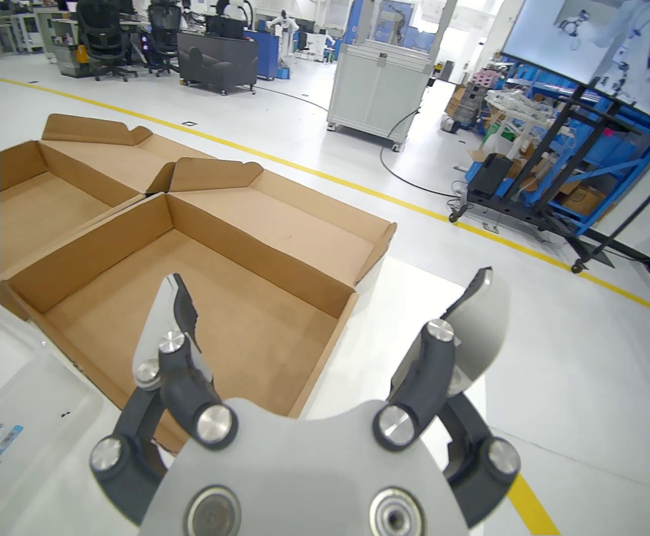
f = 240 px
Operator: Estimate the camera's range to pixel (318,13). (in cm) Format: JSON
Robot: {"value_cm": 631.1}
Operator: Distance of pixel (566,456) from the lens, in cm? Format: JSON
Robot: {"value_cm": 75.7}
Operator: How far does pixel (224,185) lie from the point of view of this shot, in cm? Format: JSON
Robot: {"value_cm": 47.7}
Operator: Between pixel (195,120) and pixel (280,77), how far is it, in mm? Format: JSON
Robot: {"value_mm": 3487}
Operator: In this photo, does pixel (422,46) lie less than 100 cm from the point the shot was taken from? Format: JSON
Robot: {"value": false}
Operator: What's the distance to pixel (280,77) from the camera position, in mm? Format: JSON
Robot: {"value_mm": 4923}
